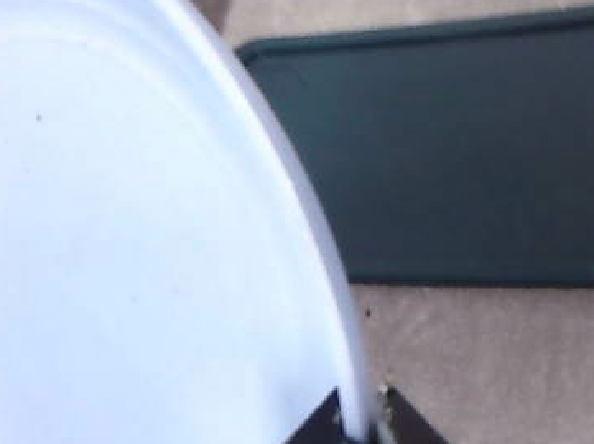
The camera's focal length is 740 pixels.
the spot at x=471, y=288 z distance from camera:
37.4 centimeters
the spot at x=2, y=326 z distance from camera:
19.9 centimeters
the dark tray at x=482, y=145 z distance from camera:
40.6 centimeters
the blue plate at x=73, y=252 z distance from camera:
18.0 centimeters
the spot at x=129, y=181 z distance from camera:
16.4 centimeters
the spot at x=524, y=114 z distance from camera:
40.5 centimeters
